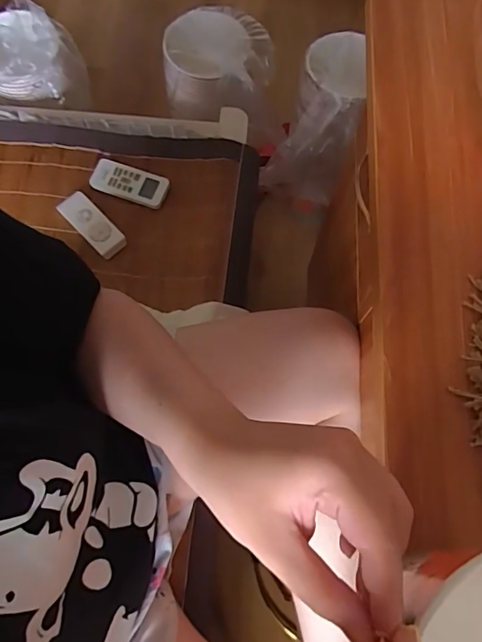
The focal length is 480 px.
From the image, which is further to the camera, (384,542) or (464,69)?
(464,69)

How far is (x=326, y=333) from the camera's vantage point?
0.559m

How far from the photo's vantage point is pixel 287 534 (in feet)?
0.739

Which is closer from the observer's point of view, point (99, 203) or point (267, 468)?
point (267, 468)

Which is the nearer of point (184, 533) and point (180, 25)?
point (184, 533)

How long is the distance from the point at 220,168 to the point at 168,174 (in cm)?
8.9

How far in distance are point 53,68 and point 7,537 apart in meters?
0.824

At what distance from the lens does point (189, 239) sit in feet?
2.530

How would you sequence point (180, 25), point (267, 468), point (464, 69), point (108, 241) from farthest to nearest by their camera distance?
point (180, 25)
point (108, 241)
point (464, 69)
point (267, 468)

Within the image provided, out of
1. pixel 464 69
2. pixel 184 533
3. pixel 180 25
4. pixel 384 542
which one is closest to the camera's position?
pixel 384 542

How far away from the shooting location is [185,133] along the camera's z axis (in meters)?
0.827

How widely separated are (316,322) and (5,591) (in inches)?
15.88

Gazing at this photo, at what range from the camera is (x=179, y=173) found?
2.597ft

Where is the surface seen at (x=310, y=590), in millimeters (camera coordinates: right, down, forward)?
(32, 124, 217)

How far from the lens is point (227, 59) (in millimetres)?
849

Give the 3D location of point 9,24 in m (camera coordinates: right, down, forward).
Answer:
(-0.415, -0.532, 0.860)

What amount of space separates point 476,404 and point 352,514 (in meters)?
0.204

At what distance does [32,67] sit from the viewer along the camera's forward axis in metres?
0.818

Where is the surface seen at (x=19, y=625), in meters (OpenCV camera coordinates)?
(-0.131, 0.180, 0.275)

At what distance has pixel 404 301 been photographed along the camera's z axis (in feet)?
1.317

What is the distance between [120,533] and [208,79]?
2.524ft

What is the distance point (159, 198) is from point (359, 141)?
340 mm

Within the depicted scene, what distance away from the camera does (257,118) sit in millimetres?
942
